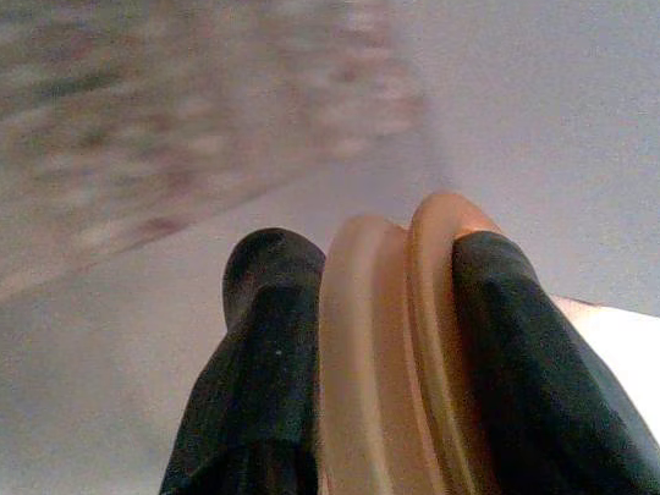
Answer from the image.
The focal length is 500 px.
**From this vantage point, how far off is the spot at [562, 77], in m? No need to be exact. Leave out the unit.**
0.40

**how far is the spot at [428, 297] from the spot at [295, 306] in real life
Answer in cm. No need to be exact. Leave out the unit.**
2

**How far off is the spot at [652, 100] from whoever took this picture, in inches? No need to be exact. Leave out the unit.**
13

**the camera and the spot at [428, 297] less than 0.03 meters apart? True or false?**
False.

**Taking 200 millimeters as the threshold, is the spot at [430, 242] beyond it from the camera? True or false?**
False.

